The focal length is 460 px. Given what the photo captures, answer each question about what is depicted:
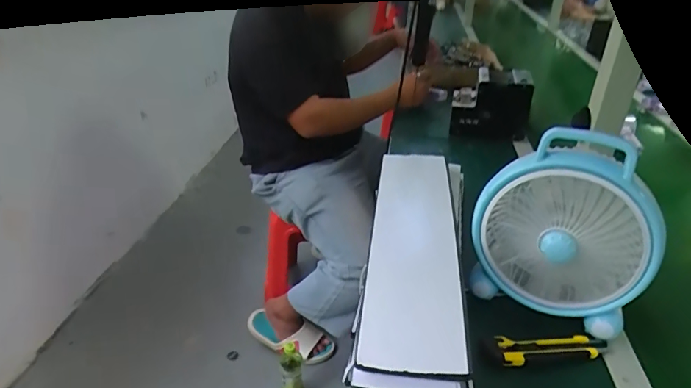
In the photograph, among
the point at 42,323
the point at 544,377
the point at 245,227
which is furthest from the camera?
the point at 245,227

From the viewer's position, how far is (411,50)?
1098 mm

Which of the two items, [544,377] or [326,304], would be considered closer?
[544,377]

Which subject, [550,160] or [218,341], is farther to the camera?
[218,341]

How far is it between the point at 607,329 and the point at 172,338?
4.289ft

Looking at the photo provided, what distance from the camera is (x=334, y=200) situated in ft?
4.199

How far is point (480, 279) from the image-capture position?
0.636 meters

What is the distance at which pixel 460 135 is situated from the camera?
3.757 feet

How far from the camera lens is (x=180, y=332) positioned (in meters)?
1.500

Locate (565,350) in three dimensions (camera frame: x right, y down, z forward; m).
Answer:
(0.274, 0.195, 0.574)

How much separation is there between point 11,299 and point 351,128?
972mm

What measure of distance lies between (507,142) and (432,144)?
0.669ft

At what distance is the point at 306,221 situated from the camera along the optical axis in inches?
50.65

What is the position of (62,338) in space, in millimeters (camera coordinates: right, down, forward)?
(-888, 454, 1452)

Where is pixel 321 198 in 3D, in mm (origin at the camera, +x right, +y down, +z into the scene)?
(-66, 13, 1271)

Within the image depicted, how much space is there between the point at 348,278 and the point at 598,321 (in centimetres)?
65.7

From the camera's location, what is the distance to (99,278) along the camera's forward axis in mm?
1735

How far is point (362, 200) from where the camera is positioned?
4.351 feet

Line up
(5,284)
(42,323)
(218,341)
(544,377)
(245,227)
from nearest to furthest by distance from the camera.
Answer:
(544,377) → (5,284) → (42,323) → (218,341) → (245,227)

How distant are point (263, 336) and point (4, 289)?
0.698m

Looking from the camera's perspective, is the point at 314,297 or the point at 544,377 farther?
the point at 314,297

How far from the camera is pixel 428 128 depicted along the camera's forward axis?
1.282m

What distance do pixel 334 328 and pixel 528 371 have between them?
0.842 m
